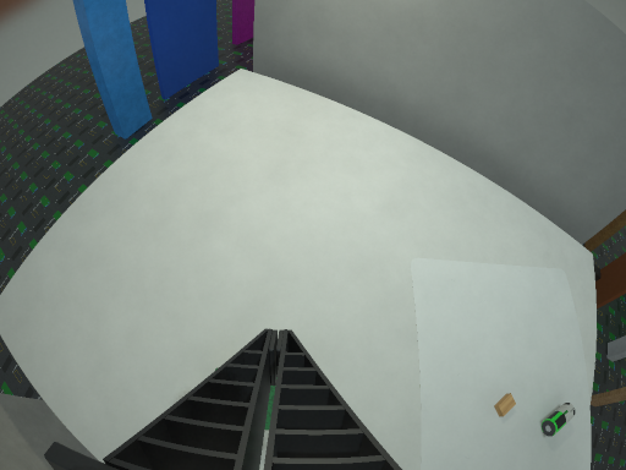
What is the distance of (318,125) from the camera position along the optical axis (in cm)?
56.9

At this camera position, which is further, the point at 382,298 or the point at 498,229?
the point at 498,229

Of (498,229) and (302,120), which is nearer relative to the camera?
(498,229)

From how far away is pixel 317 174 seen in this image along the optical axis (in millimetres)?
497

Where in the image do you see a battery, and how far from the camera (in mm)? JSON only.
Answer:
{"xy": [558, 419], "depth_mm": 284}

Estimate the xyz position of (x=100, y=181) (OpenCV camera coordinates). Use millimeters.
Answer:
(-381, -95, 433)

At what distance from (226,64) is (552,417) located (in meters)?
2.971

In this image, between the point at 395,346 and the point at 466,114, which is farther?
the point at 466,114

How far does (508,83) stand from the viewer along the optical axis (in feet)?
1.469

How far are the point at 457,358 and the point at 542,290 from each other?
25.0 cm

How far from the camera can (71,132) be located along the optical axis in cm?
169.5

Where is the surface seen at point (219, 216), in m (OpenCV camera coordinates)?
(-0.140, -0.028, 0.430)

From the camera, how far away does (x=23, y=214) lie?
1.290 m

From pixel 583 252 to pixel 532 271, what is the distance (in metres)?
0.247

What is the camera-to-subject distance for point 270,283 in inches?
15.23

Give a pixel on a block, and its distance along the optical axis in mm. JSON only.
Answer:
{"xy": [505, 404], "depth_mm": 316}

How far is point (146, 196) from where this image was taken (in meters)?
0.430

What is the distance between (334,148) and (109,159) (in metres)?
1.771

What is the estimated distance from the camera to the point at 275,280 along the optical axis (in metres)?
0.390
